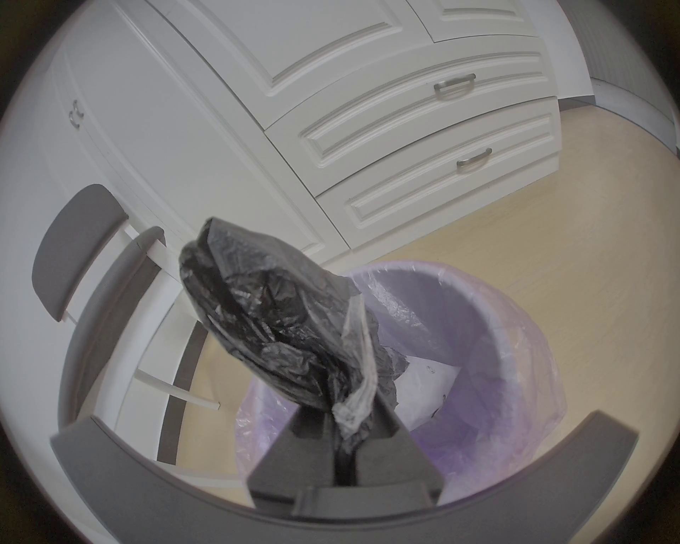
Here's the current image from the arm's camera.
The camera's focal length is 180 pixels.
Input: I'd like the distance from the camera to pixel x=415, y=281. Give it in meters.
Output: Roughly 0.166 m.
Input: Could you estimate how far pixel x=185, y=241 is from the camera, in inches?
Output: It's 17.7 in away.
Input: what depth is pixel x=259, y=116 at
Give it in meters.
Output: Depth: 0.277 m.
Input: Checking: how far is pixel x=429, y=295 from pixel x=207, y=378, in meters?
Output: Around 0.959 m.
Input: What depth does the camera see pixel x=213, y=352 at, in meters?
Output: Approximately 0.755 m.
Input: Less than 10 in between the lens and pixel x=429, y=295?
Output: yes
